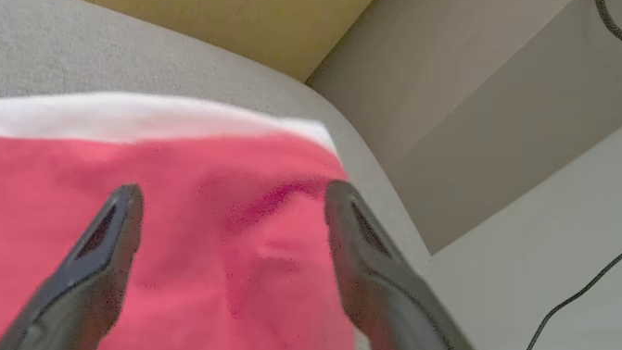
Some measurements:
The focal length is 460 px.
depth of the surface at (x=455, y=202)
=> approx. 49.0 cm
Is the surface at (x=117, y=25) more in the foreground than the surface at (x=449, y=145)?
=> yes
Camera distance of the surface at (x=395, y=128)?
=> approx. 42.7 cm
50 cm: is the surface at (x=52, y=50) farther than that from the camera?
=> no
What distance is the surface at (x=372, y=31) from the camera at?
=> approx. 45.6 cm
I'd like the distance from the camera to the surface at (x=353, y=69).
=> approx. 46.7 cm
Any idea how far the surface at (x=117, y=25) is from the surface at (x=52, y=50)?
=> approx. 7.1 cm
